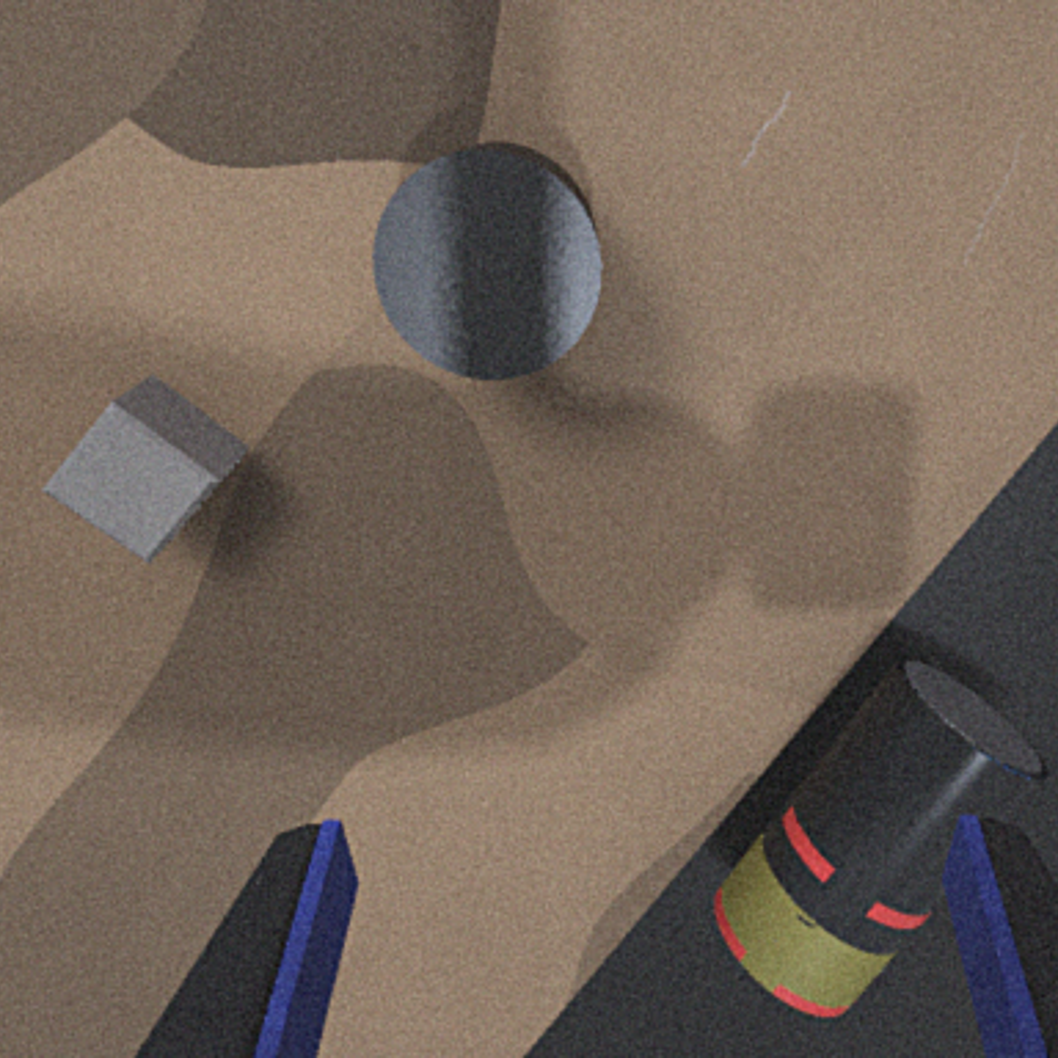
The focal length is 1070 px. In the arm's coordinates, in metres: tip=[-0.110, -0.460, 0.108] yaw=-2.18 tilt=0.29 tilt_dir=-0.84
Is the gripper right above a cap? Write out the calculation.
Cap: at (489, 260)
Where the gripper would land: (616, 520)
Error right in the image ≈ -0.017 m
Error up in the image ≈ 0.050 m
Image right, in the arm's axes = (cos(yaw), sin(yaw)) = (cos(-2.18), sin(-2.18)) = (-0.572, -0.820)
Image up, in the arm's axes = (-sin(yaw), cos(yaw)) = (0.820, -0.572)
Move = error right · image right + error up · image up = -0.017 · (-0.572, -0.820) + 0.050 · (0.820, -0.572) = (0.051, -0.015) m
Goal = tip + move = (-0.110, -0.460) + (0.051, -0.015) = (-0.059, -0.475) m
Length of the move = √(0.051² + (-0.015)²) = 0.053 m
Lined up (within 0.02 m)? 0.053 ≥ 0.02, so no
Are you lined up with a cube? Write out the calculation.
Cube: at (147, 467)
Where the gripper would land: (616, 520)
Error right in the image ≈ -0.071 m
Error up in the image ≈ 0.018 m
Image right, in the arm's axes = (cos(yaw), sin(yaw)) = (cos(-2.18), sin(-2.18)) = (-0.572, -0.820)
Image up, in the arm's axes = (-sin(yaw), cos(yaw)) = (0.820, -0.572)
Move = error right · image right + error up · image up = -0.071 · (-0.572, -0.820) + 0.018 · (0.820, -0.572) = (0.055, 0.048) m
Goal = tip + move = (-0.110, -0.460) + (0.055, 0.048) = (-0.055, -0.412) m
Length of the move = √(0.055² + 0.048²) = 0.073 m
Lined up (within 0.02 m)? 0.073 ≥ 0.02, so no
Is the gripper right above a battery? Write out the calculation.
Battery: at (872, 836)
Where the gripper would land: (616, 520)
Error right in the image ≈ 0.042 m
Error up in the image ≈ -0.048 m
Image right, in the arm's axes = (cos(yaw), sin(yaw)) = (cos(-2.18), sin(-2.18)) = (-0.572, -0.820)
Image up, in the arm's axes = (-sin(yaw), cos(yaw)) = (0.820, -0.572)
Move = error right · image right + error up · image up = 0.042 · (-0.572, -0.820) + (-0.048) · (0.820, -0.572) = (-0.063, -0.007) m
Goal = tip + move = (-0.110, -0.460) + (-0.063, -0.007) = (-0.173, -0.467) m
Length of the move = √((-0.063)² + (-0.007)²) = 0.063 m
Lined up (within 0.02 m)? 0.063 ≥ 0.02, so no
